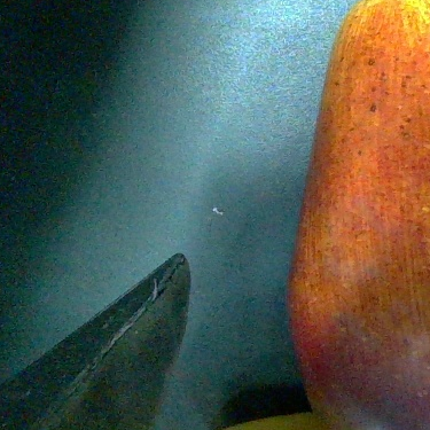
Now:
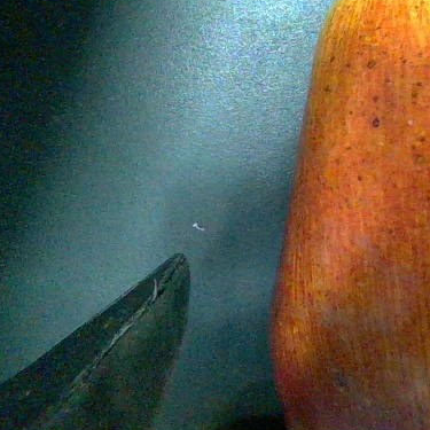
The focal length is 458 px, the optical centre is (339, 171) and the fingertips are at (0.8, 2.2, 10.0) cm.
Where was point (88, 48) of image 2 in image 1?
[123, 53]
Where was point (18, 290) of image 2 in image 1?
[57, 268]
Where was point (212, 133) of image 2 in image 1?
[230, 128]
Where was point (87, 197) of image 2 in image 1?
[119, 184]
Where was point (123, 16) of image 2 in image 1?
[153, 25]
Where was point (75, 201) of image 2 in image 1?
[108, 187]
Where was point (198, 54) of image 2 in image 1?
[219, 58]
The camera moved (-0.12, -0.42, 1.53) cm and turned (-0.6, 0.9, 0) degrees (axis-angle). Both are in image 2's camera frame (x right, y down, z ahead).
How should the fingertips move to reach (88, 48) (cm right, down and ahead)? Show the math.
In image 1: (123, 53)
Lens distortion: small
Without the rotation = (123, 53) rotated by (0.6, -0.9, 0) degrees = (114, 47)
Disparity in x = 114 − 88 = 26 px
Pixels from centre = 114 − 339 = -225 px
Depth = (focal length × move right − pixels from centre × move ahead) ÷ disparity = (458 × (-0.12) − (-225) × 1.53) ÷ 26 = (-54.96 − (-344.25)) ÷ 26 = 289.29 ÷ 26 = 11.1 cm
Right of the camera = (x − centre x) × depth ÷ focal length = (88 − 339) × 11.1 ÷ 458 = -6.1 cm
Down from the camera = (y − centre y) × depth ÷ focal length = (48 − 171) × 11.1 ÷ 458 = -3.0 cm
From the fingertips = (right, down, depth) − fingertips = (-6.1, -3.0, 11.1) − (0.8, 2.2, 10.0) = (-6.9, -5.2, 1.1) cm
Between the fingers? no
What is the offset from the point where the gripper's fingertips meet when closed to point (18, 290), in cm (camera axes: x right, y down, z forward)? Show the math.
In image 1: (57, 268)
Lens distortion: small
Without the rotation = (57, 268) rotated by (0.6, -0.9, 0) degrees = (48, 264)
Disparity in x = 48 − 18 = 30 px
Pixels from centre = 48 − 339 = -291 px
Depth = (focal length × move right − pixels from centre × move ahead) ÷ disparity = (458 × (-0.12) − (-291) × 1.53) ÷ 30 = (-54.96 − (-445.23)) ÷ 30 = 390.27 ÷ 30 = 13.0 cm
Right of the camera = (x − centre x) × depth ÷ focal length = (18 − 339) × 13.0 ÷ 458 = -9.1 cm
Down from the camera = (y − centre y) × depth ÷ focal length = (290 − 171) × 13.0 ÷ 458 = 3.4 cm
From the fingertips = (right, down, depth) − fingertips = (-9.1, 3.4, 13.0) − (0.8, 2.2, 10.0) = (-9.9, 1.2, 3.0) cm
Between the fingers? no
